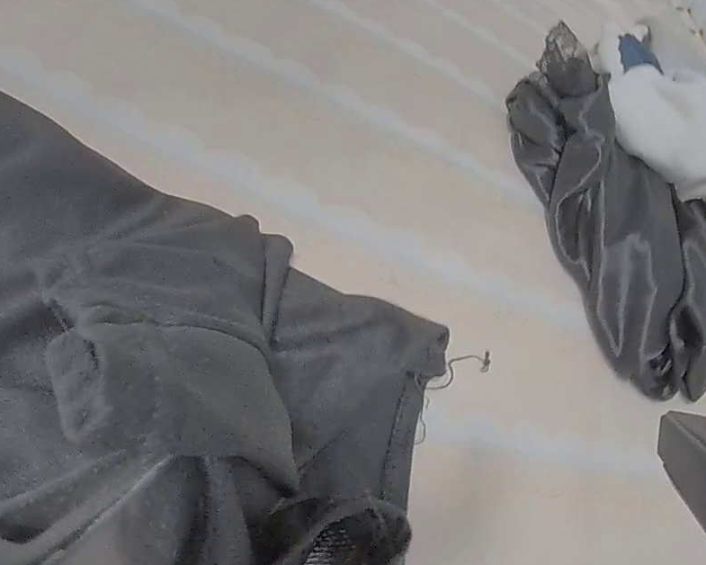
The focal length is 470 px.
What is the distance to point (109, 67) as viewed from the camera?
0.199m

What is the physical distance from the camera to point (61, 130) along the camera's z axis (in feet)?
0.518

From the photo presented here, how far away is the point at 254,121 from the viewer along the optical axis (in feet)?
0.724

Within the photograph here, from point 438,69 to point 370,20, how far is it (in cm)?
5.9

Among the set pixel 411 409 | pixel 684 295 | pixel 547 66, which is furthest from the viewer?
pixel 547 66

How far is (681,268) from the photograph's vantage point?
9.80 inches

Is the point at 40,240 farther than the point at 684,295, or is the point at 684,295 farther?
the point at 684,295

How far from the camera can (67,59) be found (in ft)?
0.625

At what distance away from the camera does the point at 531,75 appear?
0.989ft

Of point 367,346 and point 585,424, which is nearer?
point 367,346

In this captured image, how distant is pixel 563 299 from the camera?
25.9cm

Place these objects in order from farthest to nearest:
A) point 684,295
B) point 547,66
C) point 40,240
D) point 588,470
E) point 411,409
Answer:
point 547,66 > point 684,295 > point 588,470 > point 411,409 > point 40,240

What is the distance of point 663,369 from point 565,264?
9.2 centimetres

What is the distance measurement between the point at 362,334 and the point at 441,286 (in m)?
0.061

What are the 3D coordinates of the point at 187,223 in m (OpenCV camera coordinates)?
(-0.063, -0.021, 0.176)

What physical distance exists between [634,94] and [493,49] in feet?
0.412

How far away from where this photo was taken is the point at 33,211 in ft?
0.503

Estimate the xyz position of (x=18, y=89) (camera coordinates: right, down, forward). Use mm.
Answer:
(-151, -77, 176)

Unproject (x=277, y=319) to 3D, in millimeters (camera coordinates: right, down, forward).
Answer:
(-28, 14, 177)

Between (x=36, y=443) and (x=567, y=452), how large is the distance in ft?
0.736

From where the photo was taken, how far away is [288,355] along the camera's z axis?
0.173 m

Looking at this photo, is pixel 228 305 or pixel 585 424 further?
pixel 585 424

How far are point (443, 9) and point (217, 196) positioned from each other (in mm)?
265
